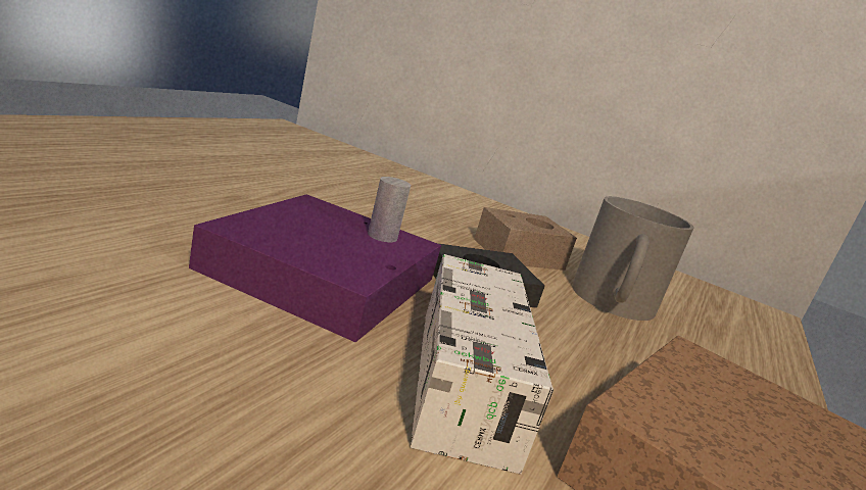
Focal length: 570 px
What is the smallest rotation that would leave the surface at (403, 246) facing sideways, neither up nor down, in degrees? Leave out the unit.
90
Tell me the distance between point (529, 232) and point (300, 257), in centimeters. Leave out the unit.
26
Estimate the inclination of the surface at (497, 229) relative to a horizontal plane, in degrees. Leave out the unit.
90
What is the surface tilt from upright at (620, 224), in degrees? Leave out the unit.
0
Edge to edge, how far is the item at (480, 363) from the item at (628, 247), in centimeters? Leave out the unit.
12
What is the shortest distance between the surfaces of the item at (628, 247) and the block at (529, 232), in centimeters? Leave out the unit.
2
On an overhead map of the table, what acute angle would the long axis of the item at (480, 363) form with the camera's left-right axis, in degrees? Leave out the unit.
88
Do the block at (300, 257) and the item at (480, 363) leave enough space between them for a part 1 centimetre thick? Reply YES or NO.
YES.
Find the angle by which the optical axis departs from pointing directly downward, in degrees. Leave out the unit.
71
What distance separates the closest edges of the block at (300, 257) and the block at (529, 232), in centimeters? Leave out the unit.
11
